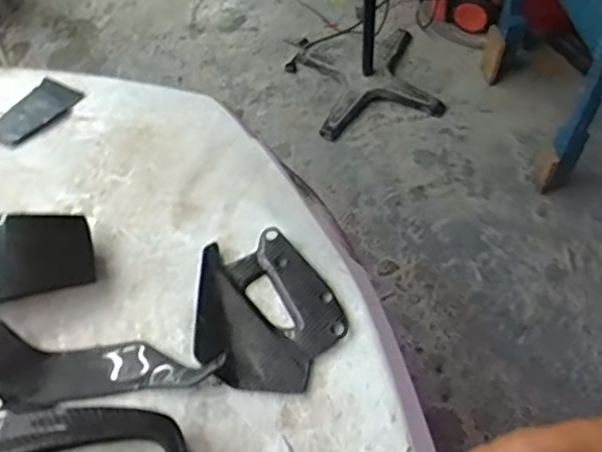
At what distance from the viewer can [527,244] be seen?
1806 millimetres

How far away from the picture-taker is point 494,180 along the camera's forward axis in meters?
1.939

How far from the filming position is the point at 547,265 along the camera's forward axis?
176.1 cm

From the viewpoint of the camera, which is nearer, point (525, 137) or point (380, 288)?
point (380, 288)

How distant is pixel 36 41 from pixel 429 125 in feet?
5.374

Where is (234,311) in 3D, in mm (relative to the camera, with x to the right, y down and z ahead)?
(-71, 91, 663)

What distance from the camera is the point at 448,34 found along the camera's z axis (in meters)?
2.346

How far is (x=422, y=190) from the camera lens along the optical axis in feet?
6.406

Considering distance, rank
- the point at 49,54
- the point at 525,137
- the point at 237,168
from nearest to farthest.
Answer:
the point at 237,168
the point at 525,137
the point at 49,54

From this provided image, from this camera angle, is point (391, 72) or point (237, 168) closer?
point (237, 168)

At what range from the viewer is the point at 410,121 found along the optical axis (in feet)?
6.902

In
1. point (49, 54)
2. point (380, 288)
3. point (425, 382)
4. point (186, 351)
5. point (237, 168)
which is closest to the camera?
point (186, 351)

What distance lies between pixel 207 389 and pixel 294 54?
1904 mm

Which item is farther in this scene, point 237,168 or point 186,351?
point 237,168

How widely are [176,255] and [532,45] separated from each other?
1.819m

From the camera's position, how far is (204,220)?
0.773 metres

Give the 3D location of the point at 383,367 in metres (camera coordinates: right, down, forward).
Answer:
(0.082, 0.140, 0.615)

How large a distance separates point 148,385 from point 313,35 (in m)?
2.124

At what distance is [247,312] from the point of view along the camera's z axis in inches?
26.07

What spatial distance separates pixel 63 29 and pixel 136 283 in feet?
7.274

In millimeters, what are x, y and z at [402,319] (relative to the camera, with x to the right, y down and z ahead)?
(280, 256, 1710)

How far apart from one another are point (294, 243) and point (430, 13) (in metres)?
1.877

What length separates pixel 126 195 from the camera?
2.639 feet
